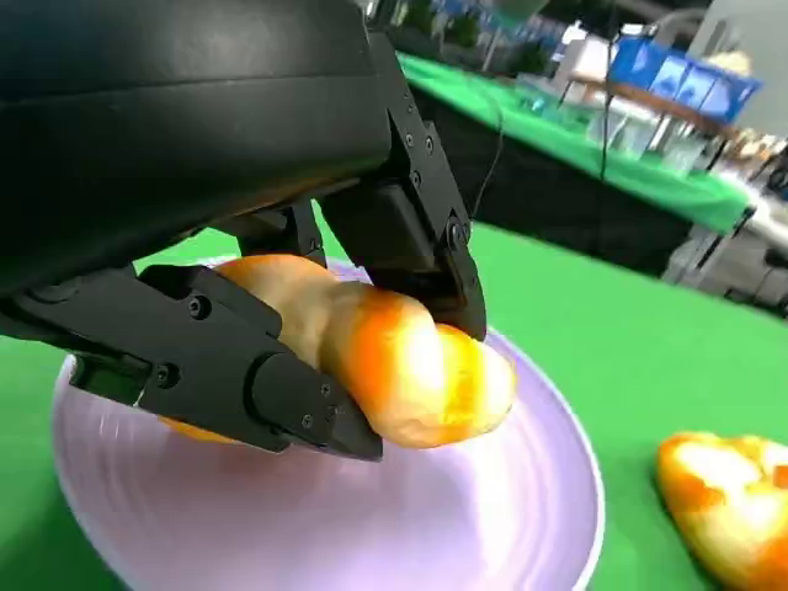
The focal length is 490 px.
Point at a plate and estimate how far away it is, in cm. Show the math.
Location: (493, 517)
Edge pixels: (56, 460), (596, 460)
Span in pixels = 596 - 56 = 540 px
Actual span ≈ 18.1 cm
Depth = focal length * actual span / span in pixels = 490 * 18.1 / 540 = 16.4 cm
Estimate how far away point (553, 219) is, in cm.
82.3
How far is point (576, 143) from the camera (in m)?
0.764
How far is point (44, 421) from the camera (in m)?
0.160
